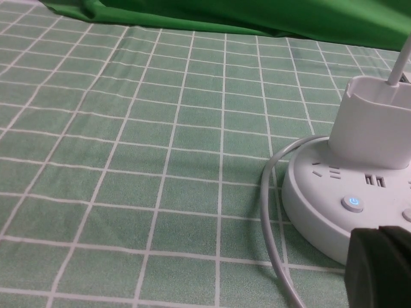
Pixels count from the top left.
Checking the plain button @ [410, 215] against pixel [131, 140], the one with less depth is the plain button @ [410, 215].
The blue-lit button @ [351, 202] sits 27.4 cm from the camera.
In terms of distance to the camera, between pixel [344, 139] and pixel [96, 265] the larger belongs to pixel [344, 139].
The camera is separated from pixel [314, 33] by 61.9 cm.
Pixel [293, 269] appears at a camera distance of 26.5 cm.
